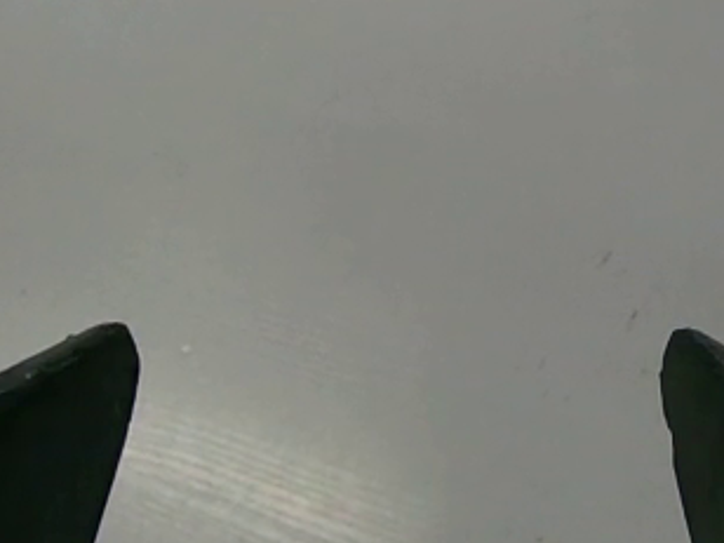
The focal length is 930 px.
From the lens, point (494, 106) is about 21 inches away.
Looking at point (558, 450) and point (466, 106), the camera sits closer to point (558, 450).
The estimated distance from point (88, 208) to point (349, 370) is 8 inches.
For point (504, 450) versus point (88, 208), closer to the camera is point (504, 450).
